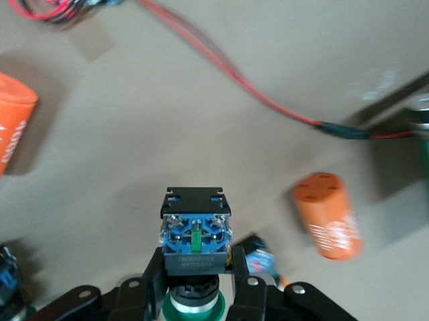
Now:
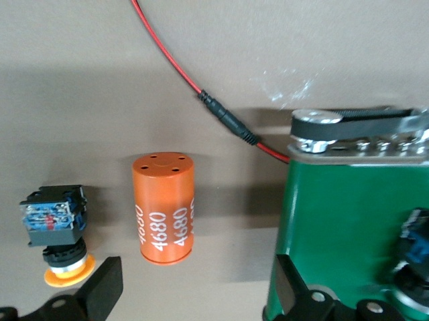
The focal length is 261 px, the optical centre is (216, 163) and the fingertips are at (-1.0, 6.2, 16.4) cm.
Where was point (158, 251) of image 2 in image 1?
[346, 250]
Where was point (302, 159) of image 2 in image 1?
out of view
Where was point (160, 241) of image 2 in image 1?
[344, 242]
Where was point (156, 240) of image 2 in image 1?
[340, 243]
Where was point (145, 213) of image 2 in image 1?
[324, 228]
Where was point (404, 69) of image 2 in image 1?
out of view
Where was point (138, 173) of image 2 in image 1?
[308, 203]
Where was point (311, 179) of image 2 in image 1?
out of view
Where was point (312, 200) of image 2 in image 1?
out of view
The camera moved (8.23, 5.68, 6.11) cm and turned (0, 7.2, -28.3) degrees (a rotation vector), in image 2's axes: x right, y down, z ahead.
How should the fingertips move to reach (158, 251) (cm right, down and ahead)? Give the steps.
In image 1: (346, 250)
Lens distortion: small
Without the rotation = (346, 250) rotated by (0, -7.2, 28.3) degrees = (255, 288)
Parallax in x = 255 − 158 = 97 px
Pixels from centre = 255 − 216 = 39 px
Depth = (focal length × move right − pixels from centre × move ahead) ÷ parallax = (261 × 8.23 − 39 × 6.11) ÷ 97 = (2148.03 − 238.29) ÷ 97 = 1909.74 ÷ 97 = 19.7 cm
Right of the camera = (x − centre x) × depth ÷ focal length = (158 − 216) × 19.7 ÷ 261 = -4.4 cm
Down from the camera = (y − centre y) × depth ÷ focal length = (251 − 163) × 19.7 ÷ 261 = 6.6 cm
From the fingertips = (right, down, depth) − fingertips = (-4.4, 6.6, 19.7) − (-1.0, 6.2, 16.4) = (-3.4, 0.4, 3.3) cm
Between the fingers? no
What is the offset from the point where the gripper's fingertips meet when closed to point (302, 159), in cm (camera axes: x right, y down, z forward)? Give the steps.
In image 1: out of view, so can't triangulate
Estimated depth ≈ 15.6 cm
Right of the camera = (x − centre x) × depth ÷ focal length = (302 − 216) × 15.6 ÷ 261 = 5.1 cm
Down from the camera = (y − centre y) × depth ÷ focal length = (159 − 163) × 15.6 ÷ 261 = -0.2 cm
From the fingertips = (right, down, depth) − fingertips = (5.1, -0.2, 15.6) − (-1.0, 6.2, 16.4) = (6.1, -6.4, -0.8) cm
Between the fingers? no
